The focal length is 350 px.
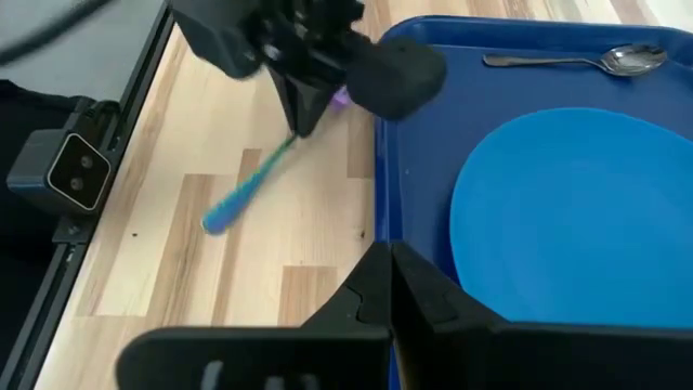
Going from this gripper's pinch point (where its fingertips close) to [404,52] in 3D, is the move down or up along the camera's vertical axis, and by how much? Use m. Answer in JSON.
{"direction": "up", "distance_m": 0.104}

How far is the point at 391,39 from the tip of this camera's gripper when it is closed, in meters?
0.159

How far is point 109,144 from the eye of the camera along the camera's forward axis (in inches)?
11.00

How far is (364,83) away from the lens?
19.7cm

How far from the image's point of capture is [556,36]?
1.149 feet

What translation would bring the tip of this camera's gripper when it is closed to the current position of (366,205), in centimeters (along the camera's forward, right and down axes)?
(16.2, 0.1, -1.3)

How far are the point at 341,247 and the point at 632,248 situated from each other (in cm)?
20.8

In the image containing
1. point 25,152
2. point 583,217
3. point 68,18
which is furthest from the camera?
point 68,18

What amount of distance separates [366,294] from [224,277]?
19.8 centimetres

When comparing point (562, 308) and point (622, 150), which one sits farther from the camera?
point (622, 150)

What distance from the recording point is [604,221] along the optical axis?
258 mm

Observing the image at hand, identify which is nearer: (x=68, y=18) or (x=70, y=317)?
(x=70, y=317)

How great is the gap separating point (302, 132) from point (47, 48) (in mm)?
289

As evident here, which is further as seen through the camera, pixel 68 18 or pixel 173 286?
pixel 68 18

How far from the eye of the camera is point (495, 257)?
239 mm

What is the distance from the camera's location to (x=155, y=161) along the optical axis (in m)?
0.284

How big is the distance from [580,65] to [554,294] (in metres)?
0.252

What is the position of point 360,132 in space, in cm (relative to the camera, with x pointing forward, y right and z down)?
(30.5, 0.7, -5.7)

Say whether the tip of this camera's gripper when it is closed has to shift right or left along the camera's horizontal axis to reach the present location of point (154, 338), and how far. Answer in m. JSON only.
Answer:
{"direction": "left", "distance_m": 0.030}

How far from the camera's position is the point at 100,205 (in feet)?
0.842

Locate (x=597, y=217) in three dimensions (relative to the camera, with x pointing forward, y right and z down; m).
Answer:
(0.259, 0.183, 0.014)

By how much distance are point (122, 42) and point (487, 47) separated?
37.0 cm

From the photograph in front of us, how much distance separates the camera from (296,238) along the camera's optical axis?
256 millimetres

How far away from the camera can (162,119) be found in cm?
30.5

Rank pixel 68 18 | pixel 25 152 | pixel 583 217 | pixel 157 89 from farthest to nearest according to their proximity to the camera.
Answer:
pixel 68 18, pixel 157 89, pixel 583 217, pixel 25 152

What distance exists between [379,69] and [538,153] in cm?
16.4

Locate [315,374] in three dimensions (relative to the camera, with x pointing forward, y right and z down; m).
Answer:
(0.036, -0.004, 0.018)
